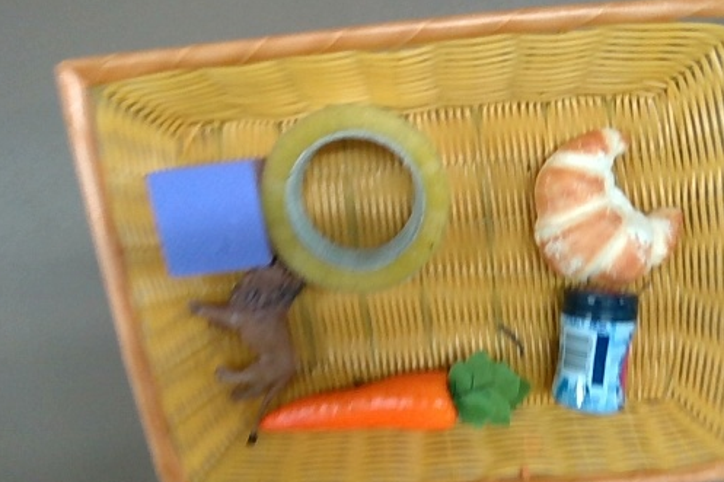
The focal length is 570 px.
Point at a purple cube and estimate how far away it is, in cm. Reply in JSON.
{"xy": [210, 216], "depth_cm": 32.2}
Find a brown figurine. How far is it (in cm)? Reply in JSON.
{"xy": [260, 334], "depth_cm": 38.0}
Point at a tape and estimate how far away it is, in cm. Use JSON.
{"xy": [356, 195], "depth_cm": 38.0}
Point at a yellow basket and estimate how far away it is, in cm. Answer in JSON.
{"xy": [427, 58], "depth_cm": 31.6}
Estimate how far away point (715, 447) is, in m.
0.374
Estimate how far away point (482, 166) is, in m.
0.374
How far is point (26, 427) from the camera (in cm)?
42.7
